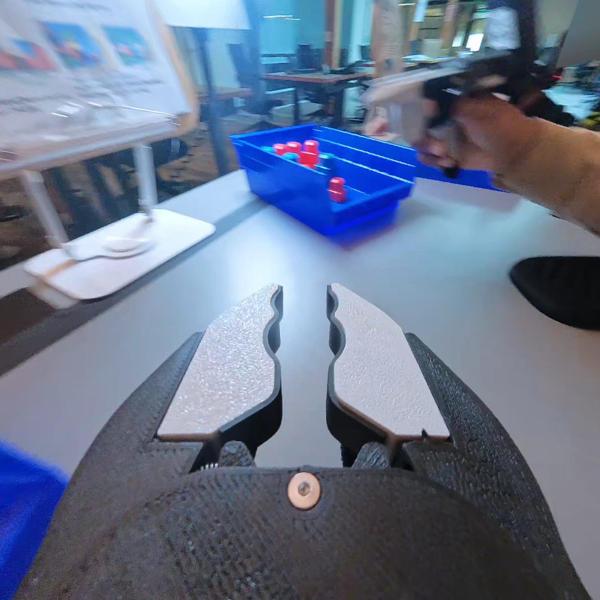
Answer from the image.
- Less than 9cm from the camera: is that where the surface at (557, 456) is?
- no
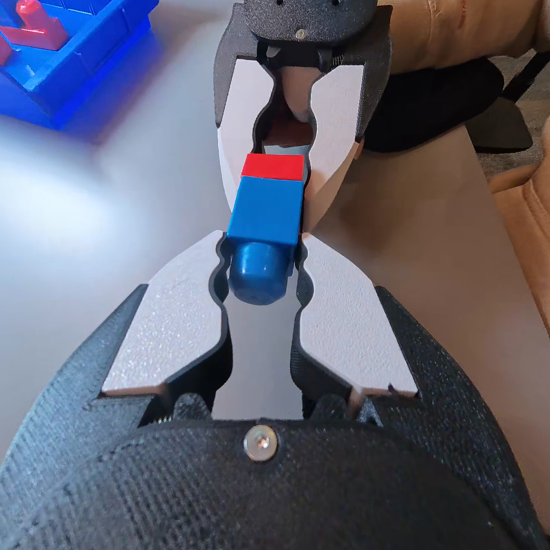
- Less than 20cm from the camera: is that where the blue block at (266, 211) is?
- yes
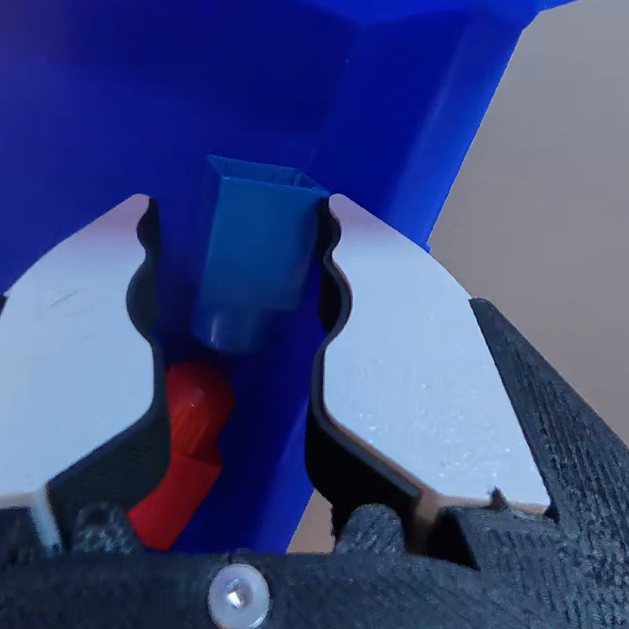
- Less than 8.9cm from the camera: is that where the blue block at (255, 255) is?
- no
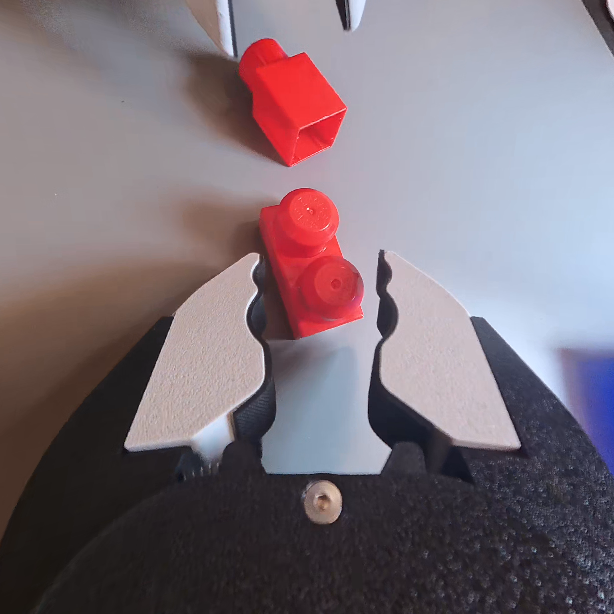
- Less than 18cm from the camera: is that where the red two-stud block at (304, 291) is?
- yes
